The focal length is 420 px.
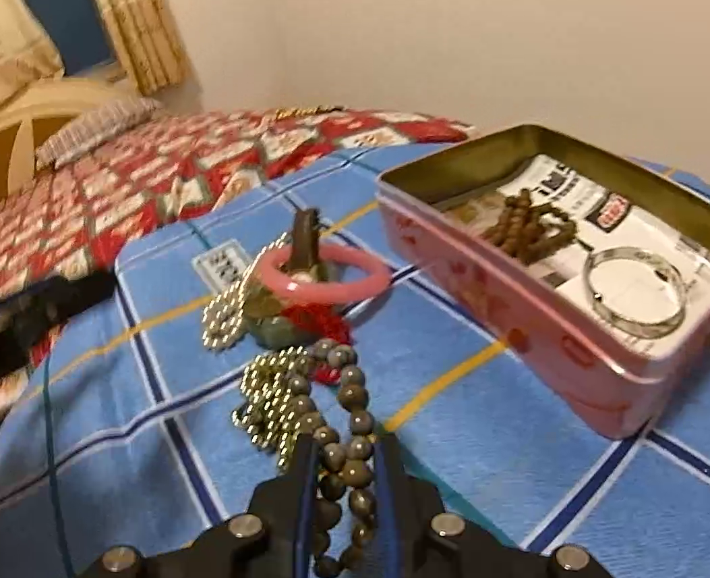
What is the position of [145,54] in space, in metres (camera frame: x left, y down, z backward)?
(1.024, -1.231, -1.661)

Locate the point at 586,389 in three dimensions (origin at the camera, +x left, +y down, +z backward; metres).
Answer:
(-0.091, 0.036, -0.139)

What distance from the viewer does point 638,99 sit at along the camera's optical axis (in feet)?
2.978

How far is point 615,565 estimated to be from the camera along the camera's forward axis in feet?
0.306

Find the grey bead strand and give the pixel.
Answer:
(347, 461)

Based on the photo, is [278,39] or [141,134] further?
[278,39]

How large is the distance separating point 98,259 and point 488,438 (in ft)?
1.331

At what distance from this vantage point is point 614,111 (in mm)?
992

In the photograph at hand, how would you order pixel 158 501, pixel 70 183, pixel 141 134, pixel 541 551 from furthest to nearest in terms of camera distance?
pixel 141 134
pixel 70 183
pixel 158 501
pixel 541 551

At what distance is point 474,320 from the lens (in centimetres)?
20.8

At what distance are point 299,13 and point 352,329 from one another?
1.995 metres

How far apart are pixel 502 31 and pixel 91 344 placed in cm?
140.5

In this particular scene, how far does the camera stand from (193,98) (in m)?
2.030

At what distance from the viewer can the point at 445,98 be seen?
4.751 feet

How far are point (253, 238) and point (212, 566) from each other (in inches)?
10.68

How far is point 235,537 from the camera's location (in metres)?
0.066

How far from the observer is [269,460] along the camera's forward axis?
0.524 feet

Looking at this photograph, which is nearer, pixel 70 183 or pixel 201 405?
pixel 201 405
